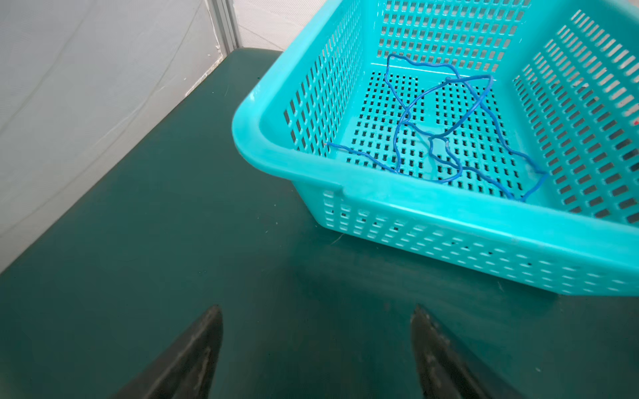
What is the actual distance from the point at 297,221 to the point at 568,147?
0.25 m

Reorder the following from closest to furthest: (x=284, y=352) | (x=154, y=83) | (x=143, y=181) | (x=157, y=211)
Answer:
(x=284, y=352) < (x=157, y=211) < (x=143, y=181) < (x=154, y=83)

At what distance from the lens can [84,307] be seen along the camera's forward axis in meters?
0.16

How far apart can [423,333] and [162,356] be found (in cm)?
8.9

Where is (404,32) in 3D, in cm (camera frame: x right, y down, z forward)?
(12.6, -21.2, 31.6)

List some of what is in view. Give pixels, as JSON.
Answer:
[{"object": "blue cable", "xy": [446, 134]}]

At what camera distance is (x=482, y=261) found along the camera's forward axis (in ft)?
0.47

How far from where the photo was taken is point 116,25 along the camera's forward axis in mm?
250

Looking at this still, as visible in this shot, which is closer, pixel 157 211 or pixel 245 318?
pixel 245 318

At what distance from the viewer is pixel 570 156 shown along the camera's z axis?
0.637 ft

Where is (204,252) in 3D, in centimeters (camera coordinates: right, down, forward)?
(-9.0, 4.5, 18.2)

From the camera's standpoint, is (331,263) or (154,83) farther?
(154,83)

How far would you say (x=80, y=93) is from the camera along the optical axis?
0.23 m

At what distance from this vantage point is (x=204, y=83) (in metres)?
0.34

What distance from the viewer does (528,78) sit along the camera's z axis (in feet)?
0.89

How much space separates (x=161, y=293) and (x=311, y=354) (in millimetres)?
116

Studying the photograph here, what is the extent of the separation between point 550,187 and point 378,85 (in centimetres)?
21.8

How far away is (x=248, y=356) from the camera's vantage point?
0.14 meters
